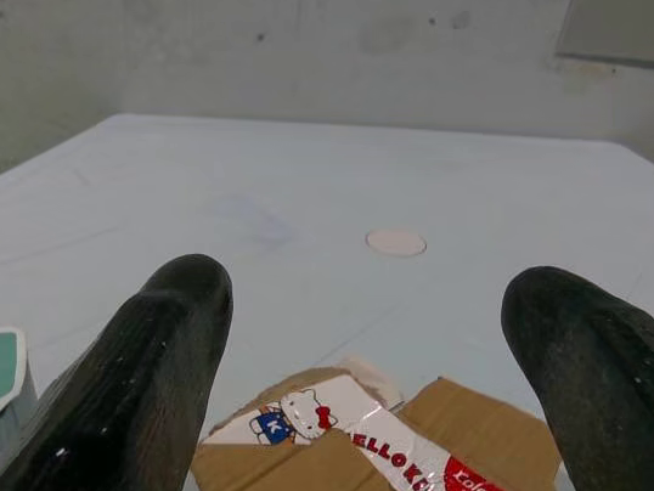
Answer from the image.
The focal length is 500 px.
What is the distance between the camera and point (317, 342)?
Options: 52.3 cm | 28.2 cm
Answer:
28.2 cm
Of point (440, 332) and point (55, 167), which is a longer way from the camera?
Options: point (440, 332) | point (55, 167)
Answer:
point (55, 167)
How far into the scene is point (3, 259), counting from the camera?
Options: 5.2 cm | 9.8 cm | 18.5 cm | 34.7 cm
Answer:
34.7 cm
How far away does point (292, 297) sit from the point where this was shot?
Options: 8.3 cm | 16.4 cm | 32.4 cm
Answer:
32.4 cm
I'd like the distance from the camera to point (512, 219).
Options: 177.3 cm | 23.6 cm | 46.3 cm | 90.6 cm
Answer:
46.3 cm
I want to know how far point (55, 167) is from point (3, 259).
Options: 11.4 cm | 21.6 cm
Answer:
21.6 cm
